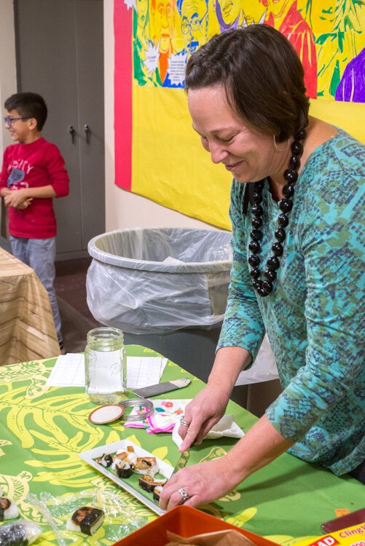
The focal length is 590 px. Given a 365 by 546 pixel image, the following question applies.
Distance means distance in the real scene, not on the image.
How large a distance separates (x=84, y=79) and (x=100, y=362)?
13.5 ft

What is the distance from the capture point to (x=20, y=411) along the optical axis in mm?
1149

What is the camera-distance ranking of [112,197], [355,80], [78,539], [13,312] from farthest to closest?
[112,197], [13,312], [355,80], [78,539]

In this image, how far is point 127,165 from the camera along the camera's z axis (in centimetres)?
323

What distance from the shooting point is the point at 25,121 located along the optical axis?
321 centimetres

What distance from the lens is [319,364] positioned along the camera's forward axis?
82cm

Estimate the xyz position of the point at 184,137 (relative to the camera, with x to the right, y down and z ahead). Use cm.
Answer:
(1, -61, 264)

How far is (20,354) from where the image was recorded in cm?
227

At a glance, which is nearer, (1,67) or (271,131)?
(271,131)

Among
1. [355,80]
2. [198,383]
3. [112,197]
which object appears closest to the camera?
[198,383]

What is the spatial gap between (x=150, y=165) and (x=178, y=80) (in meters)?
0.50

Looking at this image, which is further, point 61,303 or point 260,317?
point 61,303

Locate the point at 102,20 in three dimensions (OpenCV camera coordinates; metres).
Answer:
(-0.64, -2.04, 4.73)

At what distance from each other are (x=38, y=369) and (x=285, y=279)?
2.18 feet

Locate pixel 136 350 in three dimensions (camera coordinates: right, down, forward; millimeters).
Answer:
(-115, 194, 1473)

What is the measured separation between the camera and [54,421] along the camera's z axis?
1117mm

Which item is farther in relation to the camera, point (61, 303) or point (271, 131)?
point (61, 303)

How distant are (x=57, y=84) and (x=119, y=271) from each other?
3.34m

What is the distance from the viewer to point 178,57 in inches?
101

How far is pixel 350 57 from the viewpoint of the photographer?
1.69m

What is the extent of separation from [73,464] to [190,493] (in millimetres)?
247

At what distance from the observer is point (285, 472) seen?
988mm

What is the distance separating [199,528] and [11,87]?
4372 millimetres
